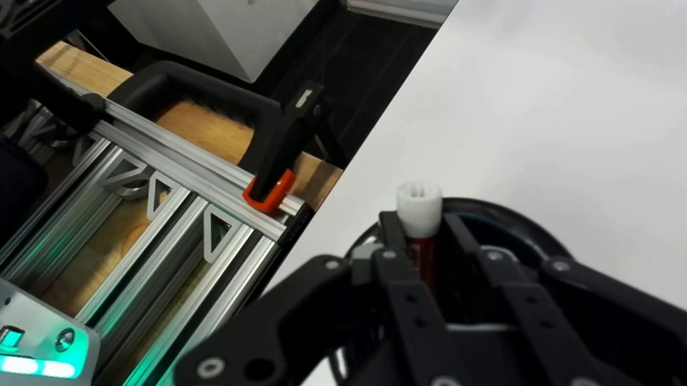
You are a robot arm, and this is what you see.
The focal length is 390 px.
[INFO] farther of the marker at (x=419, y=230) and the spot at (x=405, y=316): The marker at (x=419, y=230).
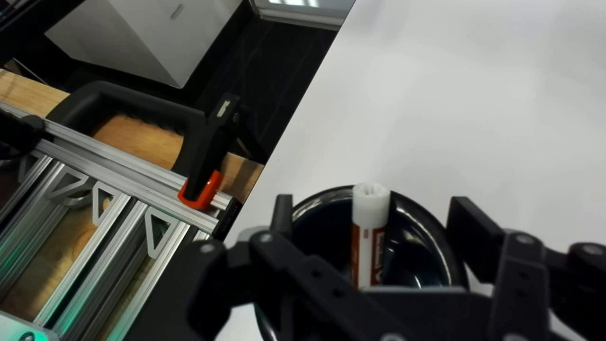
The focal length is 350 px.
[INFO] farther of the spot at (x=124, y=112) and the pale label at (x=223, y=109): The spot at (x=124, y=112).
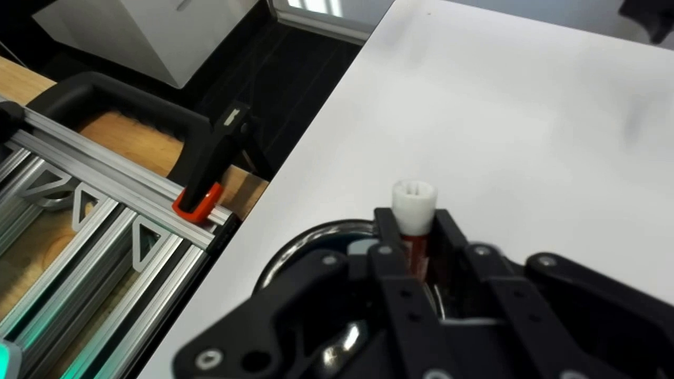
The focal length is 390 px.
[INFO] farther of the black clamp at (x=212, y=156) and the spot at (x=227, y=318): The black clamp at (x=212, y=156).
